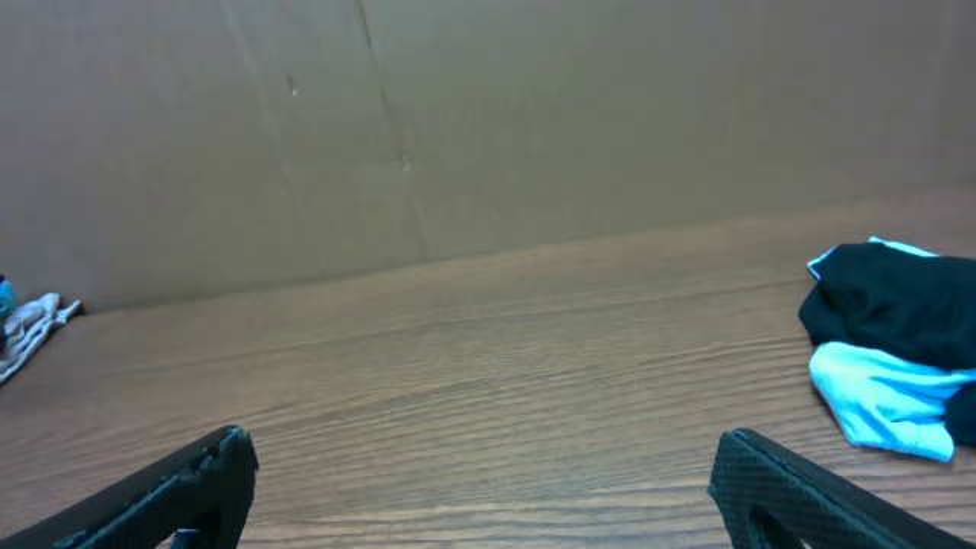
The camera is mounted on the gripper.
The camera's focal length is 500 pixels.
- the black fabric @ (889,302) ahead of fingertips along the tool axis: 22.6 centimeters
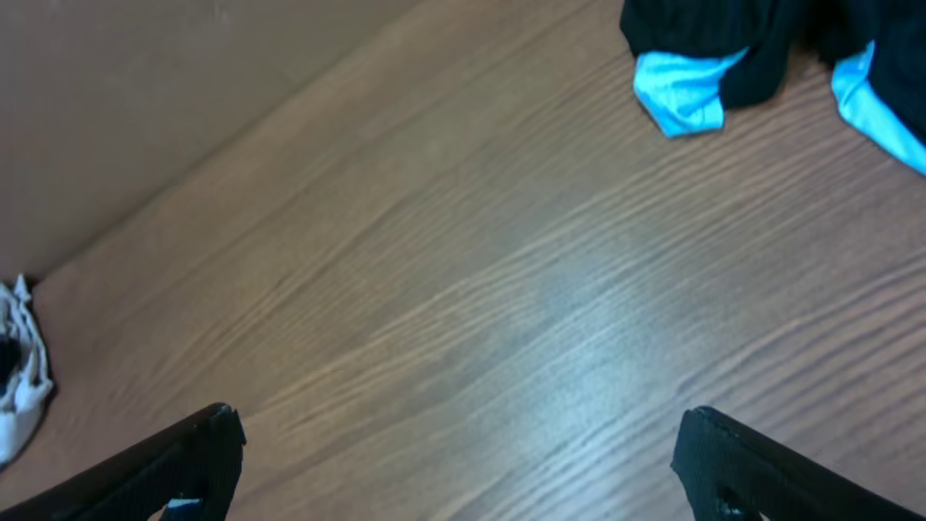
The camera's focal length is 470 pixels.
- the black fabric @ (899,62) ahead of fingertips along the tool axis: 29.5 centimeters
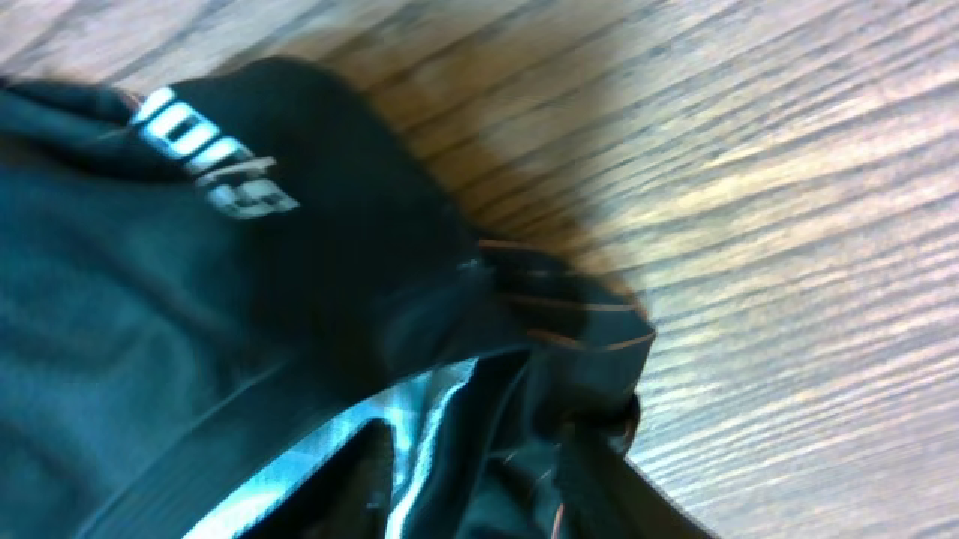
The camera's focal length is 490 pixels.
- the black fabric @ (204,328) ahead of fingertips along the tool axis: 2.1 centimeters
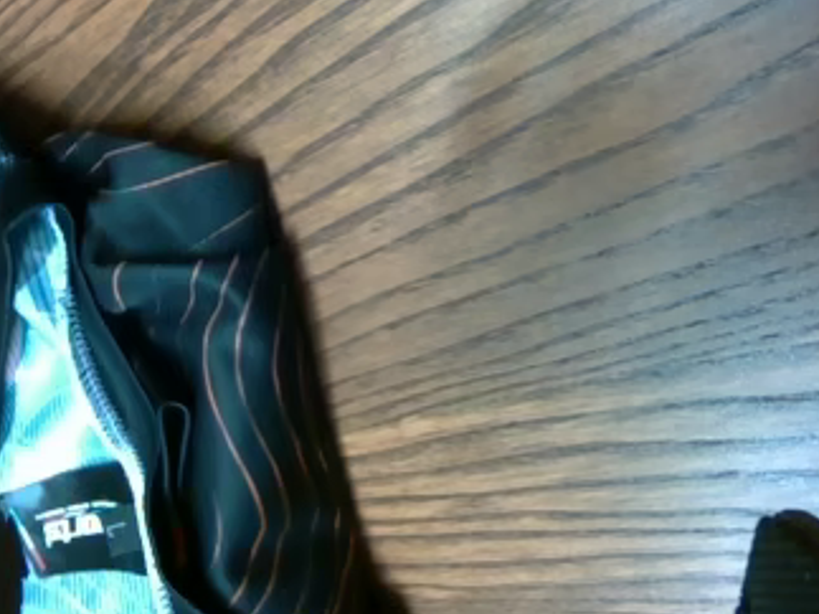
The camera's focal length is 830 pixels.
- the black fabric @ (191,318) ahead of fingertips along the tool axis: 9.9 centimeters
